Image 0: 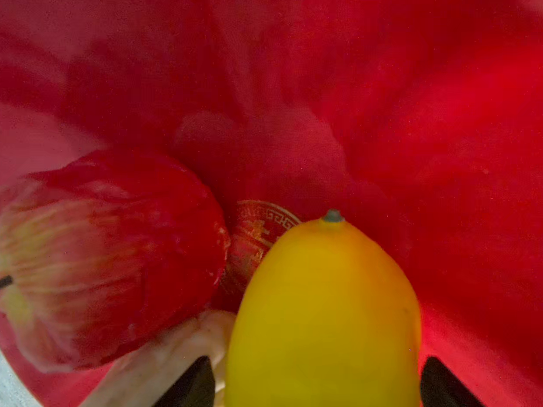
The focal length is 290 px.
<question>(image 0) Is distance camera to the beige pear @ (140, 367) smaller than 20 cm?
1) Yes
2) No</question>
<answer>1</answer>
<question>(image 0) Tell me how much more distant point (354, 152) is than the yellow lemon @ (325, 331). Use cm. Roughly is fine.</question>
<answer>3 cm.</answer>
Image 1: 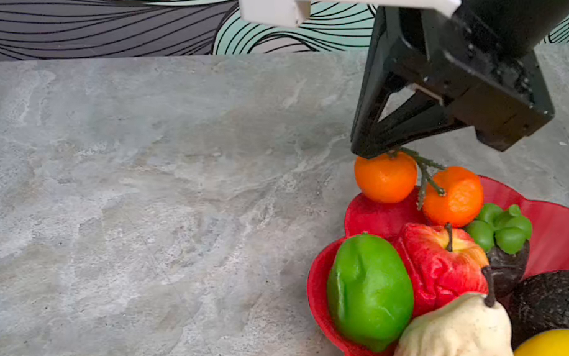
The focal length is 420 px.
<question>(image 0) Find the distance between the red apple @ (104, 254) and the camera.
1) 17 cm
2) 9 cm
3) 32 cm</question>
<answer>2</answer>
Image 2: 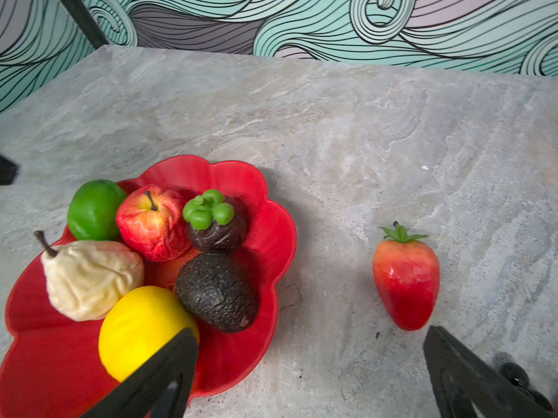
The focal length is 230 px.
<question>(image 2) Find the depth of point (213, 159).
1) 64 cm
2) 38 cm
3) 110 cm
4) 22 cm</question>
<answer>2</answer>
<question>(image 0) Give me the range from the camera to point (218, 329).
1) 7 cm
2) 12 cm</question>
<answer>2</answer>
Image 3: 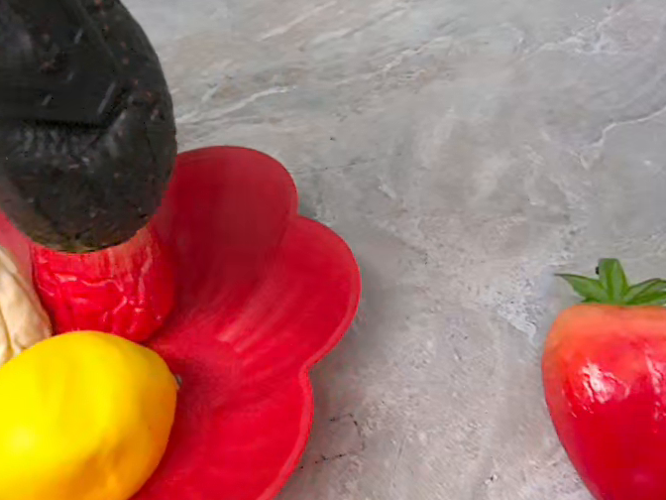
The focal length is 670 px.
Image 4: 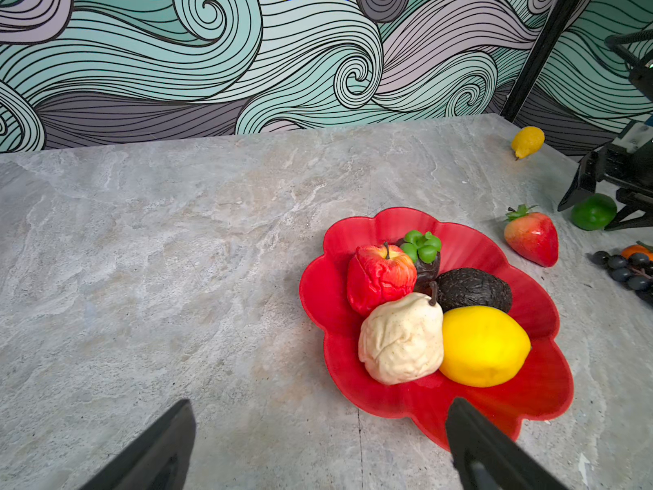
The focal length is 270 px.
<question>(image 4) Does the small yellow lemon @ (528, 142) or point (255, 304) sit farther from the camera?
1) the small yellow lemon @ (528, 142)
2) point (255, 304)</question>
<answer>1</answer>
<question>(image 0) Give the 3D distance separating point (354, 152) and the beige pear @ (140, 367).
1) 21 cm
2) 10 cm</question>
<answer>2</answer>
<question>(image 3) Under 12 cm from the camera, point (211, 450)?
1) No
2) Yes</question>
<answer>1</answer>
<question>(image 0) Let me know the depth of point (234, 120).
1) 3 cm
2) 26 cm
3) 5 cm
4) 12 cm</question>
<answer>4</answer>
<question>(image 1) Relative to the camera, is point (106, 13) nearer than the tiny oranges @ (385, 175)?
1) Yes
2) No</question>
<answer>2</answer>
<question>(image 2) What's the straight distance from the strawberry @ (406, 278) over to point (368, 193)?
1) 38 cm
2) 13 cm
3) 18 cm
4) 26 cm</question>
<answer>2</answer>
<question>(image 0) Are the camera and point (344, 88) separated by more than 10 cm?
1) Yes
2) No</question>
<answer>2</answer>
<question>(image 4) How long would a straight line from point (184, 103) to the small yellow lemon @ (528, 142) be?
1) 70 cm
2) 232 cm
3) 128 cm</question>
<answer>1</answer>
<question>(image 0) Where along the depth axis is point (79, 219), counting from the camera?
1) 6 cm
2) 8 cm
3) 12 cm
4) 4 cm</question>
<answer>2</answer>
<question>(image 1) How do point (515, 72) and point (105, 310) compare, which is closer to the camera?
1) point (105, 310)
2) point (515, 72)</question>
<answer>2</answer>
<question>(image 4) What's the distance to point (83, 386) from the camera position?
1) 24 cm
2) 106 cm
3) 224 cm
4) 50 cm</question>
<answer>1</answer>
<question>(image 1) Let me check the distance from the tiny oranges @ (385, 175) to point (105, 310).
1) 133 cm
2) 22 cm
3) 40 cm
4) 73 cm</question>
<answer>2</answer>
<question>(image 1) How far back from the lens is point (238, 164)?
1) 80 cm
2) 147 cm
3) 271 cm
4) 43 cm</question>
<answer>4</answer>
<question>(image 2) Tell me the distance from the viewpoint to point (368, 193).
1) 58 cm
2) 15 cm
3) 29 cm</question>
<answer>3</answer>
